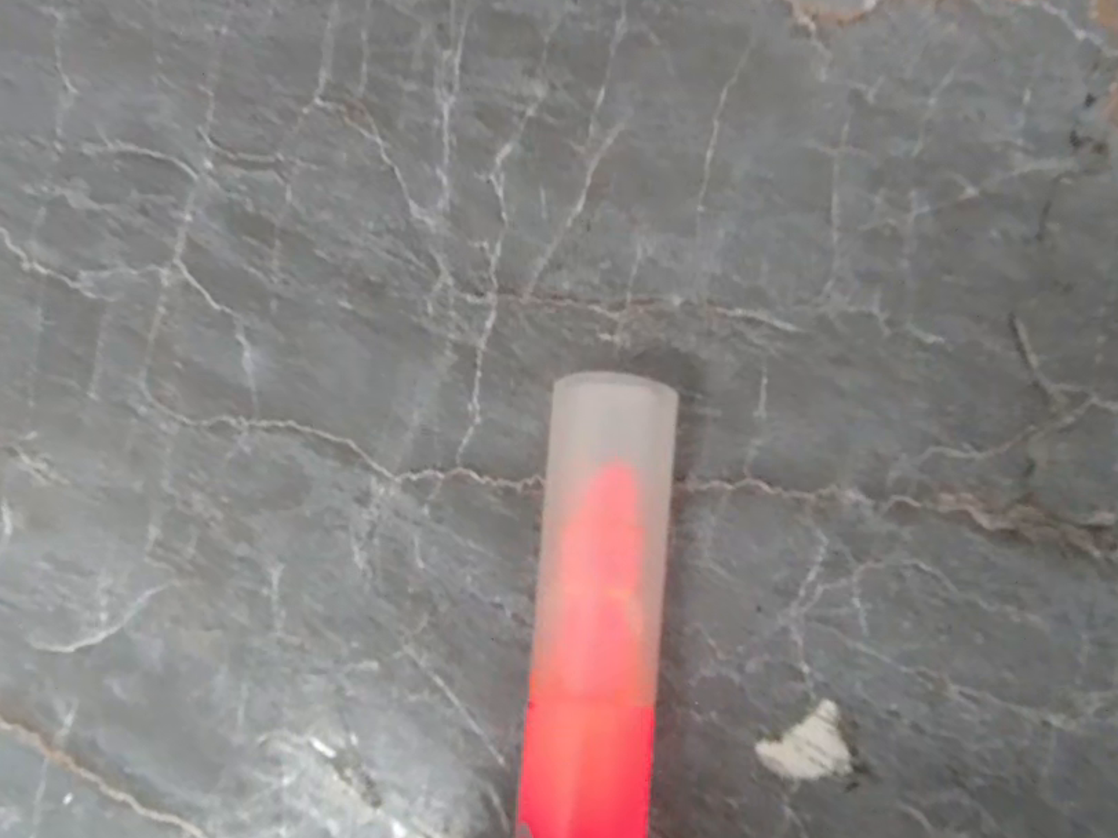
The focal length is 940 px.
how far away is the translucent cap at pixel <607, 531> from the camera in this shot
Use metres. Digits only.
0.111

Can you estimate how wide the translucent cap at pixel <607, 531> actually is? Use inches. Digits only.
0.6

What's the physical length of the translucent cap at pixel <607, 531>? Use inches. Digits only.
1.4

